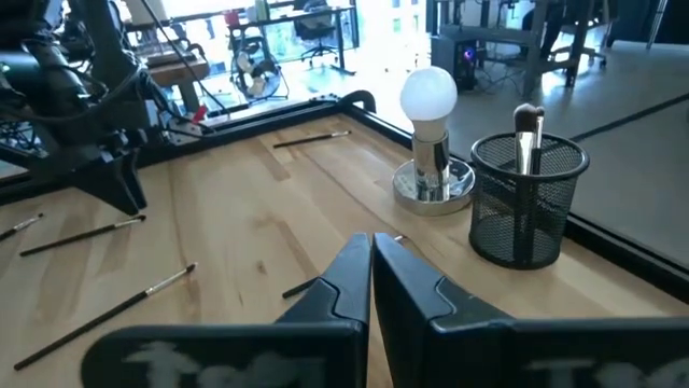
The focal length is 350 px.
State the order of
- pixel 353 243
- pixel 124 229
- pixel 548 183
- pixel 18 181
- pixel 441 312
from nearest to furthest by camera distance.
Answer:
pixel 441 312 → pixel 353 243 → pixel 548 183 → pixel 124 229 → pixel 18 181

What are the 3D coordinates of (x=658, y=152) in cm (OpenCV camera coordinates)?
(190.7, -23.4, 209.1)

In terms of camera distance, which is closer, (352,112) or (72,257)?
(72,257)

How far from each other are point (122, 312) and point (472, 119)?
283.4 centimetres

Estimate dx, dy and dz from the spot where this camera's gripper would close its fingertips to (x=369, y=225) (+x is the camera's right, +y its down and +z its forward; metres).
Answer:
(0.020, 0.020, 0.287)

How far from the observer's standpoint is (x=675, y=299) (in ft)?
0.90

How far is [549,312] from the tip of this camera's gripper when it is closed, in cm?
24.1

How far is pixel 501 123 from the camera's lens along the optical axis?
8.651 ft

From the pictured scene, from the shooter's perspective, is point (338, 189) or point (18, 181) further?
point (18, 181)

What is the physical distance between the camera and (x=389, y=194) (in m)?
0.45

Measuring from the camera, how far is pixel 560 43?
3.46 meters

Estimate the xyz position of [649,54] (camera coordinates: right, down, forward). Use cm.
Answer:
(336.0, -149.6, 379.1)

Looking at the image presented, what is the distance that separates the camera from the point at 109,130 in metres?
0.38

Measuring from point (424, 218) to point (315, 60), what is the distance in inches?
183.34

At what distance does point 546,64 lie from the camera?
3140 mm

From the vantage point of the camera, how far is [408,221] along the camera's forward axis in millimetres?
397

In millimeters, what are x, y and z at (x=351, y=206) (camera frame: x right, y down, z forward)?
(11, 18, 434)

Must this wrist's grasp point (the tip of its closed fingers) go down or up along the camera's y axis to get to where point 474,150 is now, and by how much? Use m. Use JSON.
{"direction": "up", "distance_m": 0.056}

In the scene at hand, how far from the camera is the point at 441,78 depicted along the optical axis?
0.35 m

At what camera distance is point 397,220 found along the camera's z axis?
398mm

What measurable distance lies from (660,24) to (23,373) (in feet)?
17.85

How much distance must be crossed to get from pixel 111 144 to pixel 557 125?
9.417ft

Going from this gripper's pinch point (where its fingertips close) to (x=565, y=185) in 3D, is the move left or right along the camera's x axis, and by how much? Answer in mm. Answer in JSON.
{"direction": "right", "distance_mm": 164}

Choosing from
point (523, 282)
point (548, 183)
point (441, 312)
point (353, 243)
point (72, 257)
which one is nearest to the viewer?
point (441, 312)

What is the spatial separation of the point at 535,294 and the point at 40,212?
63.9cm

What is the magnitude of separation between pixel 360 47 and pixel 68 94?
480.6 centimetres

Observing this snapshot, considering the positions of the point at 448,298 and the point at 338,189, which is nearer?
the point at 448,298
